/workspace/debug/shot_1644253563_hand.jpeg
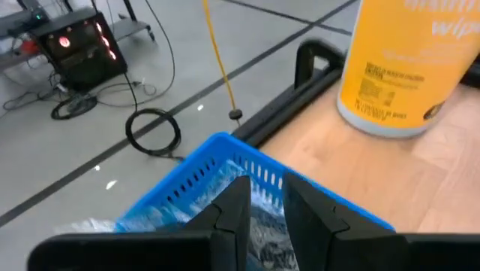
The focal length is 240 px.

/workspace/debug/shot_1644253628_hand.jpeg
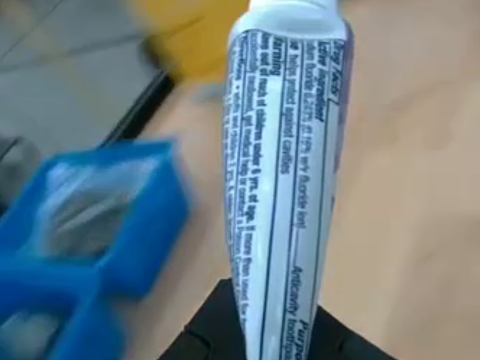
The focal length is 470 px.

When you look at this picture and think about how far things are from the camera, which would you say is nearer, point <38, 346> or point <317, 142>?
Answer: Point <317, 142>
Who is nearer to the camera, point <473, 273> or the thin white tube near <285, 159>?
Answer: The thin white tube near <285, 159>
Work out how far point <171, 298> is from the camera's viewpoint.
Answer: 12.2 in
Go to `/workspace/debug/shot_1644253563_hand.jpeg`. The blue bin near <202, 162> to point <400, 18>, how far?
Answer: 7.6 in
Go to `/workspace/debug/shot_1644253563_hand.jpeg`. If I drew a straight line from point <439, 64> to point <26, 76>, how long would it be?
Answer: 114.9 in
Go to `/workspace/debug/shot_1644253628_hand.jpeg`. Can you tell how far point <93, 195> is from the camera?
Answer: 14.0 in
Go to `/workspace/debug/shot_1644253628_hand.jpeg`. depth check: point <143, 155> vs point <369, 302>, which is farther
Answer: Point <143, 155>
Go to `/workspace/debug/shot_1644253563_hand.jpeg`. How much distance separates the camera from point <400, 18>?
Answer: 7.4 in
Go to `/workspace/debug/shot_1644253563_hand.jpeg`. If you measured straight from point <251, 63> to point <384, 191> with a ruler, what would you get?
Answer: 72.5 in
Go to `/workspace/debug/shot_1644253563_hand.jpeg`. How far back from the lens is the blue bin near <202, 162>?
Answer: 7.8 in
